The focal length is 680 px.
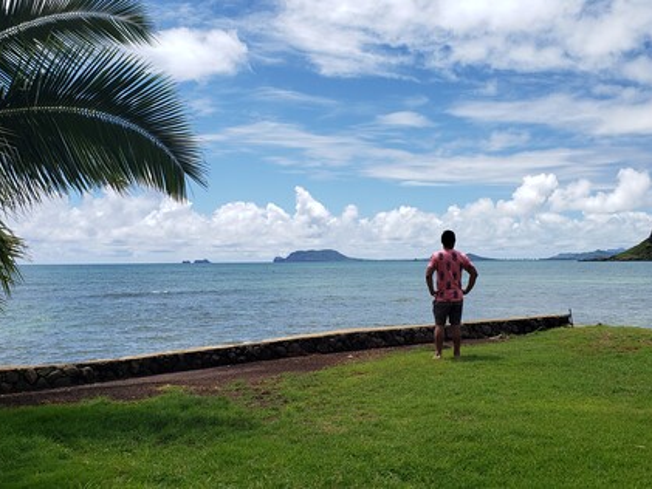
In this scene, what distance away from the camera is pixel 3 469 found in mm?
5932

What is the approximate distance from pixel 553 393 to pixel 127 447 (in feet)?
16.4

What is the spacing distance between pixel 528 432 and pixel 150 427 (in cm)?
390

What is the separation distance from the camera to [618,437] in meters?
6.13

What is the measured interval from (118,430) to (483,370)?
5237 mm

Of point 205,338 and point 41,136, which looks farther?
point 205,338

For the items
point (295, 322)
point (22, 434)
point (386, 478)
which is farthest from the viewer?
point (295, 322)

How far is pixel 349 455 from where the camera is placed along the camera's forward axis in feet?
19.5

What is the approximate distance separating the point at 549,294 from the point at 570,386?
48.8 m

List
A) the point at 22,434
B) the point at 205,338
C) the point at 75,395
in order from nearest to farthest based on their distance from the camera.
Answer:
the point at 22,434 → the point at 75,395 → the point at 205,338

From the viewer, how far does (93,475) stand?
557 centimetres

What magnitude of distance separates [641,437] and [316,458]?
300 cm

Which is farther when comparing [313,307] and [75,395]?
[313,307]

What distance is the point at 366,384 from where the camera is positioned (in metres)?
9.46

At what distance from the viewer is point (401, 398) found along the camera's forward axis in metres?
8.24

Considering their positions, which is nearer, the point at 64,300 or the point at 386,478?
the point at 386,478

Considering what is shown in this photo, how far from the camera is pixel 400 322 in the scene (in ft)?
107

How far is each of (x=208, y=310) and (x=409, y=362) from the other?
108ft

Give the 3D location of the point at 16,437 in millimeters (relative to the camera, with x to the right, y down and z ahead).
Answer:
(-3114, 1941, 6886)

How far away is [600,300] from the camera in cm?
4533

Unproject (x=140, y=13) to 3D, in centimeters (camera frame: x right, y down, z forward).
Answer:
(-218, -272, 801)

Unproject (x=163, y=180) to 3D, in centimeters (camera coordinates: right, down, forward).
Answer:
(-196, -77, 820)

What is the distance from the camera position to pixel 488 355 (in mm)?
11577
